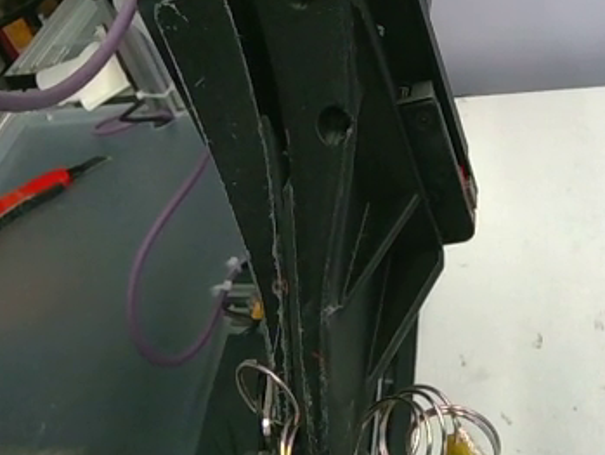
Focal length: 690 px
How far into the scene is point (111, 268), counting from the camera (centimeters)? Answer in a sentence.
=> Point (111, 268) sits about 65.3 centimetres away.
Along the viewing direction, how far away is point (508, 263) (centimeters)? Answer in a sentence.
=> It's 55.9 centimetres away.
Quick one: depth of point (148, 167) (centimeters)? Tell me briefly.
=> Roughly 73.4 centimetres.
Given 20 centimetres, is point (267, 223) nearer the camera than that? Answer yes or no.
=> yes
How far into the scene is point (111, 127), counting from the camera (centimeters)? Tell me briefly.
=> Roughly 79.1 centimetres.
